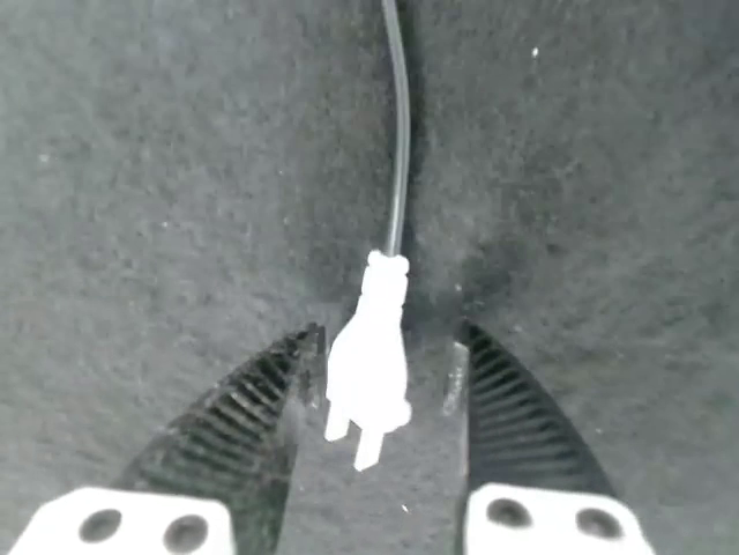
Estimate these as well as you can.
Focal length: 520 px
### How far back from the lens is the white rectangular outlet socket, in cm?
I don't see any white rectangular outlet socket in this image.

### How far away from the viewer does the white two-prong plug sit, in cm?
11.5 centimetres

